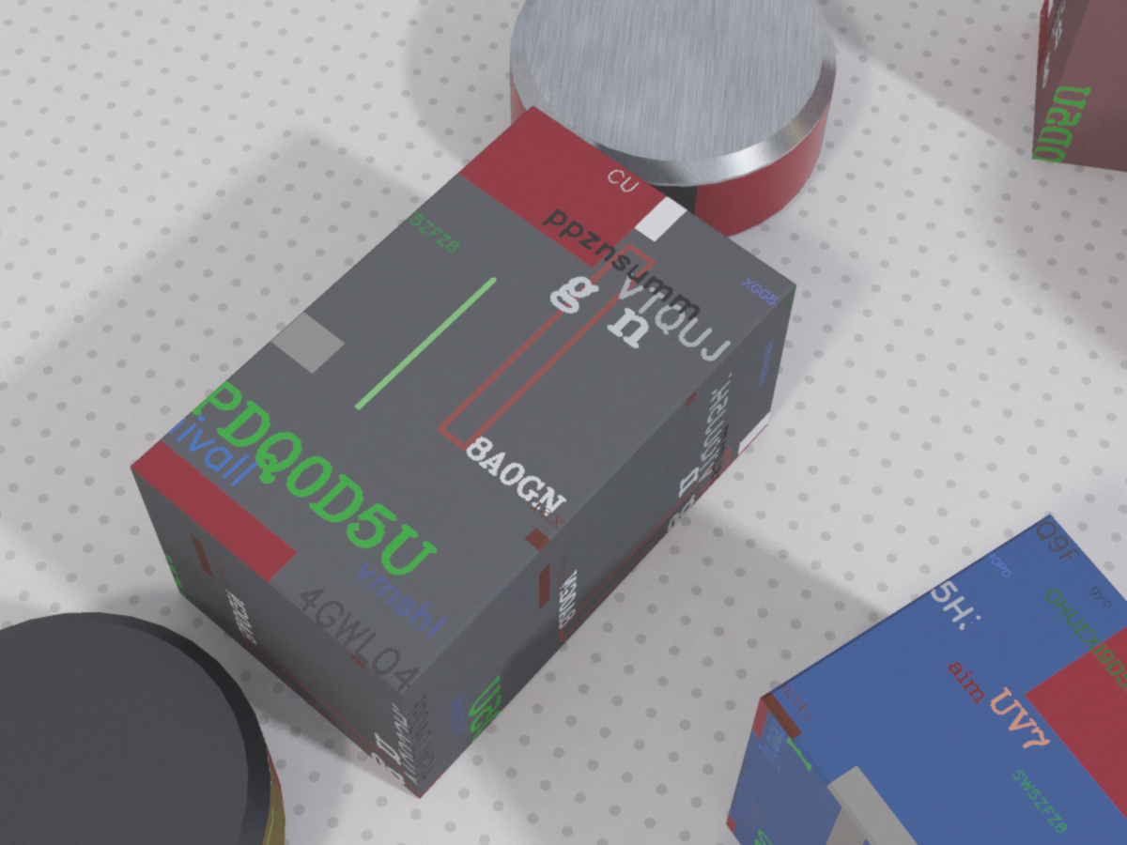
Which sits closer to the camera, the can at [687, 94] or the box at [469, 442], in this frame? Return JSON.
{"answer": "box"}
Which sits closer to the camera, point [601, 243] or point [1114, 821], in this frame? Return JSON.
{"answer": "point [1114, 821]"}
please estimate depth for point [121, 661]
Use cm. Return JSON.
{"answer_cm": 39.7}
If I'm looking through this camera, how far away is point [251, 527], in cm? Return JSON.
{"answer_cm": 38.1}
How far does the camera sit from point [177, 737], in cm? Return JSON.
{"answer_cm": 38.8}
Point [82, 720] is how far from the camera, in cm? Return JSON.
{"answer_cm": 39.0}
